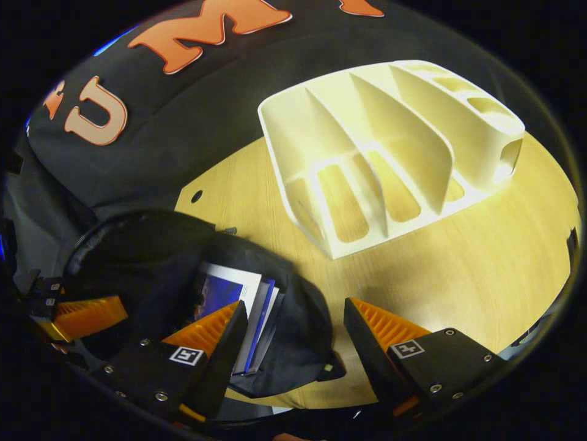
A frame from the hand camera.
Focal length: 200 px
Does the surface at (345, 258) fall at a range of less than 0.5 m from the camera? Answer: yep
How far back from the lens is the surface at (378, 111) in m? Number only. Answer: 0.246
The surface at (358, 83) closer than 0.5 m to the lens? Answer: yep
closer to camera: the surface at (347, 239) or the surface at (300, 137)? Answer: surface at (347, 239)
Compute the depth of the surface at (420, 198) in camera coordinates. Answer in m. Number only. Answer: 0.243
